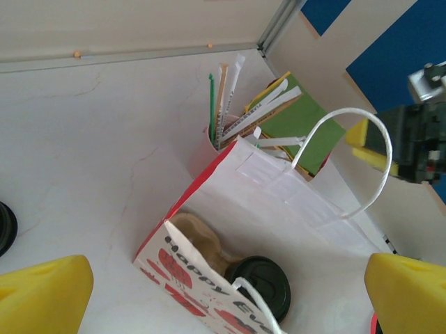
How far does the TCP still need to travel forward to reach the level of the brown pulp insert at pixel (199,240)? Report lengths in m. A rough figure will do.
0.28 m
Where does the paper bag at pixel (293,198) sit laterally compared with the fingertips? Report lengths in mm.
73 mm to the right
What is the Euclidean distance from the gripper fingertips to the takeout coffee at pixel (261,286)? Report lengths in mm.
283 mm
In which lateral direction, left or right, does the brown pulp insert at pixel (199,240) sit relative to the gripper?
left
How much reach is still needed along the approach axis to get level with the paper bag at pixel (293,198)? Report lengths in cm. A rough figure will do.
19 cm
